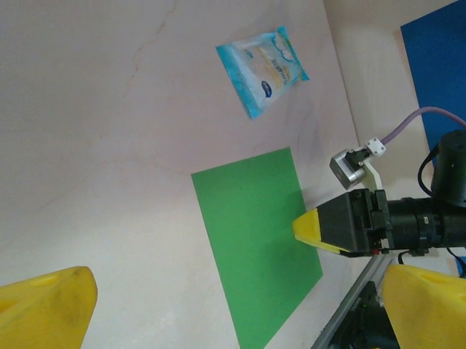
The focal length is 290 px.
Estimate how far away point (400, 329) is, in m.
0.085
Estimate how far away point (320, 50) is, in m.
0.583
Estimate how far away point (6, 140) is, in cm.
16.6
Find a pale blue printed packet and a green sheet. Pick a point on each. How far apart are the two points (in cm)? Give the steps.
Pale blue printed packet: at (263, 65), depth ~ 37.8 cm
Green sheet: at (250, 198), depth ~ 32.6 cm
Difference across the image ~ 17.2 cm
Depth difference = 37.8 - 32.6 = 5.2 cm
Distance = sqrt(difference across the image**2 + depth difference**2) = sqrt(17.2**2 + 5.2**2) = 18.0 cm
